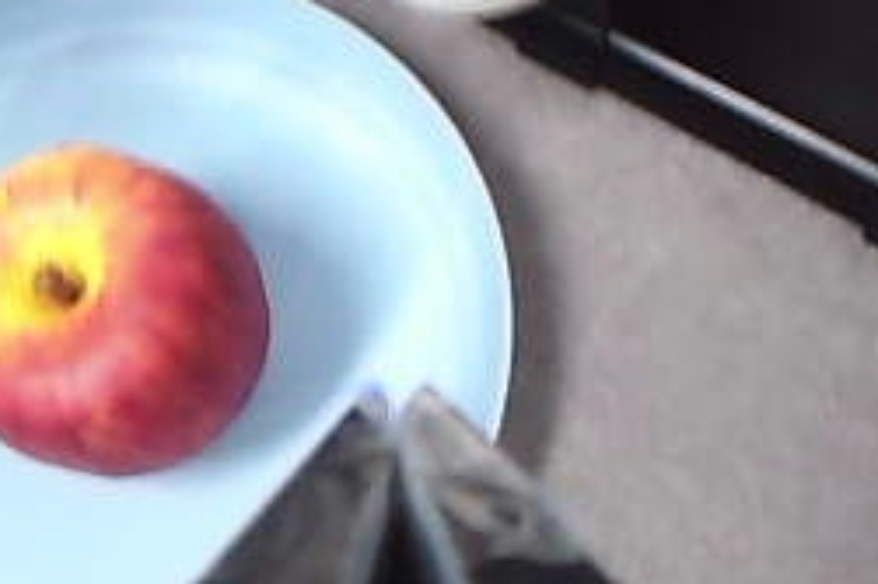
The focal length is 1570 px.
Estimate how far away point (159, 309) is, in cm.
31.8
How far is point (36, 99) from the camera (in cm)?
41.5
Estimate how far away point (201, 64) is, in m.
0.412
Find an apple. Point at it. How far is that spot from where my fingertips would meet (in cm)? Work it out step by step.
Where the fingertips would meet: at (396, 439), depth ~ 13.4 cm
Apple: at (103, 312), depth ~ 32.0 cm
Ahead = object depth - fingertip depth = 32.0 - 13.4 = 18.6 cm
Right of the fingertips ~ -6.0 cm
Down from the fingertips ~ 1.0 cm
Distance = sqrt(ahead**2 + right**2 + down**2) = sqrt(18.6**2 + (-6.0)**2 + 1.0**2) = 19.6 cm
